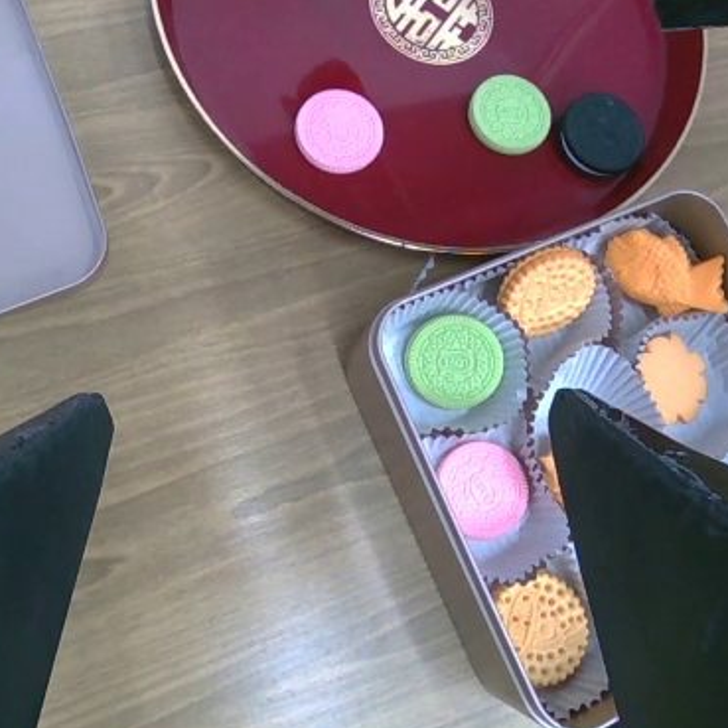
Q1. As the camera sees it, how much left or right, up or down, and forward or back does the plate at (271, 48) need to travel to get to the tin at (379, 413)? Give it in millimetres.
A1. right by 52, down by 179 and back by 64

Q2. Is the black cookie at (604, 133) sitting left or right of the pink cookie at (340, 131) in the photo?
A2. right

Q3. Which direction, right or left, gets the green cookie at (509, 113) over to the tin at (379, 413)?
A3. left

Q4. Based on the image, is the pink cookie at (340, 131) more than 20 millimetres across?
A4. yes

Q5. is the green cookie at (509, 113) narrow enough for a gripper opening of 100 millimetres?
A5. yes

Q6. To land on the tin at (379, 413), should the green cookie at (509, 113) move up or down on screen?
A6. down

